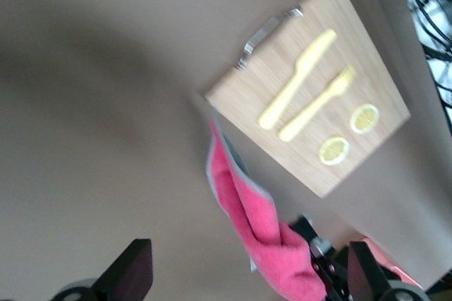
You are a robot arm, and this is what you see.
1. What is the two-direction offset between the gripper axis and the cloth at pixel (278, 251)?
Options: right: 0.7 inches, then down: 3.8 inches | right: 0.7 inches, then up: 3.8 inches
right: 0.7 inches, then down: 3.8 inches
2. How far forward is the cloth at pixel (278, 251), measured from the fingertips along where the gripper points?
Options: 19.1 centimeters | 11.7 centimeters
19.1 centimeters
